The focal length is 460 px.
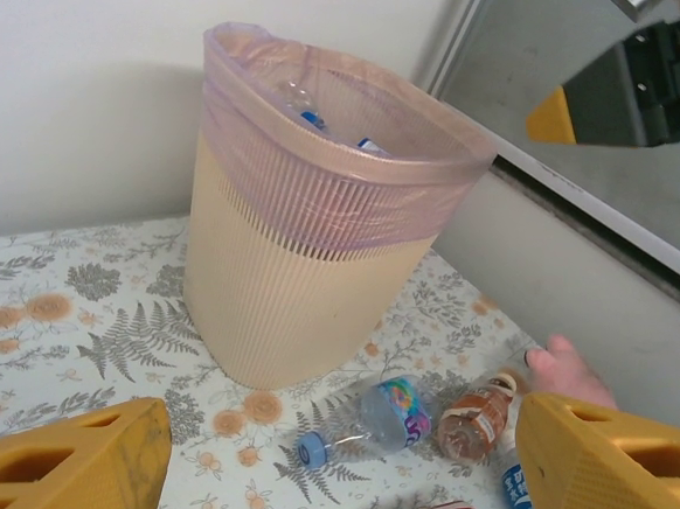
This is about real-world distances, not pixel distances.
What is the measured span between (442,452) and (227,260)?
32.0 centimetres

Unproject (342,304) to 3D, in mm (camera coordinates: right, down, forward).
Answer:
(3, 46, 433)

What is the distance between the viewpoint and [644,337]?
75.3cm

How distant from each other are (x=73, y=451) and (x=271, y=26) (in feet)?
2.180

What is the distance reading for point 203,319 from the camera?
500 millimetres

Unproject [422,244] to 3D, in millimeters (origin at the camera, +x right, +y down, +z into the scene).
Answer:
(78, -10, 440)

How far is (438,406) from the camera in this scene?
1.758 ft

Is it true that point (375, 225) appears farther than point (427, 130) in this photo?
No

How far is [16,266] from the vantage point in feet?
1.670

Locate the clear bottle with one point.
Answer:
[368, 423]

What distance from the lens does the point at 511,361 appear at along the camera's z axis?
68.5 cm

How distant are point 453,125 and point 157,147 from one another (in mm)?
413

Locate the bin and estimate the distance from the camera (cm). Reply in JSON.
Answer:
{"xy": [304, 272], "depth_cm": 38.9}

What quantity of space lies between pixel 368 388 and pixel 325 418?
0.248ft

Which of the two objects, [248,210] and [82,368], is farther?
[82,368]

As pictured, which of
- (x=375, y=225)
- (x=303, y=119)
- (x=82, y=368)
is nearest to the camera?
(x=303, y=119)

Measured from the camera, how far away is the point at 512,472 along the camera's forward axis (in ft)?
1.572

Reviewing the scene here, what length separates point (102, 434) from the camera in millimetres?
74

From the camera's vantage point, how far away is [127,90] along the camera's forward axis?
56.9 cm
